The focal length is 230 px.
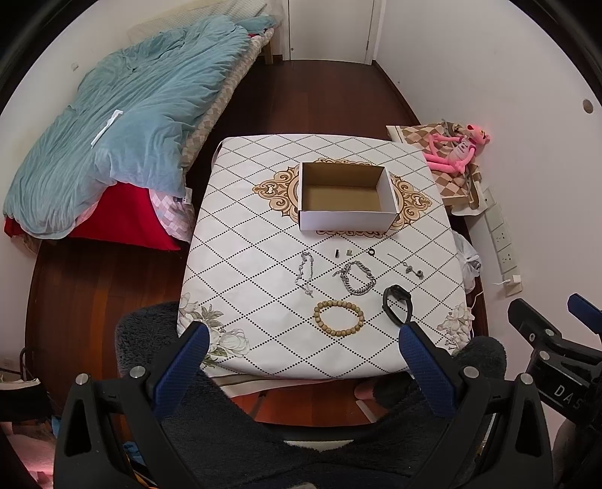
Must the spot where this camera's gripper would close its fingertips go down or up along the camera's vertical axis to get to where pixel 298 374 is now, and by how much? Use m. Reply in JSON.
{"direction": "down", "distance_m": 0.155}

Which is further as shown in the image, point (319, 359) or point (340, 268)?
point (340, 268)

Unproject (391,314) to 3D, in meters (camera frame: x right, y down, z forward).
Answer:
(0.151, 0.100, 0.364)

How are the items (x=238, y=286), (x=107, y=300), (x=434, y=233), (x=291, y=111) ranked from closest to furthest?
(x=238, y=286) → (x=434, y=233) → (x=107, y=300) → (x=291, y=111)

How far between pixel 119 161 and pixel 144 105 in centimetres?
21.4

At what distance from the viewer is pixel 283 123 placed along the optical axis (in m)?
1.253

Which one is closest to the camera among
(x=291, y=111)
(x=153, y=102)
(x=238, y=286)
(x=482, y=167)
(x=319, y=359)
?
(x=319, y=359)

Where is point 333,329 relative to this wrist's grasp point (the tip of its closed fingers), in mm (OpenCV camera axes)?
(50, 86, 232)

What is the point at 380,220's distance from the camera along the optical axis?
1.291 feet

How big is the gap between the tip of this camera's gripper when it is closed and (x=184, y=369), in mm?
72

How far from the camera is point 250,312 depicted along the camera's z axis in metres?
0.375

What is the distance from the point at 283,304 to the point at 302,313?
35 millimetres

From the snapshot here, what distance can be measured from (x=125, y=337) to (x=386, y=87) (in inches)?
88.21

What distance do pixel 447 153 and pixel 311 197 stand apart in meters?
0.753

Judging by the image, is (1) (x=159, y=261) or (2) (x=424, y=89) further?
(2) (x=424, y=89)

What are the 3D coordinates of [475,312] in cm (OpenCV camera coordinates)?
(68.8, 22.8, 71.2)

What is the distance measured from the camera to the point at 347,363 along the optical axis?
34.0 cm

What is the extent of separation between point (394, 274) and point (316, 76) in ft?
6.341

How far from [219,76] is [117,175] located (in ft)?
1.757

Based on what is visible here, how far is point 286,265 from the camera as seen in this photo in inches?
16.02

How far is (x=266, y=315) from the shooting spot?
1.221 ft

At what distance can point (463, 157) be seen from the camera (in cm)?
65.9

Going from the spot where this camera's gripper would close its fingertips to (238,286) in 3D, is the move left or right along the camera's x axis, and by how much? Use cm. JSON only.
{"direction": "left", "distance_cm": 11.2}

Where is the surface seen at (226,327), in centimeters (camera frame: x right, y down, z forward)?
(-13.0, 12.3, 36.5)

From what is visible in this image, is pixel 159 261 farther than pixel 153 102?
Yes

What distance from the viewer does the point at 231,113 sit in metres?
1.318

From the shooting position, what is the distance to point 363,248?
0.417 meters
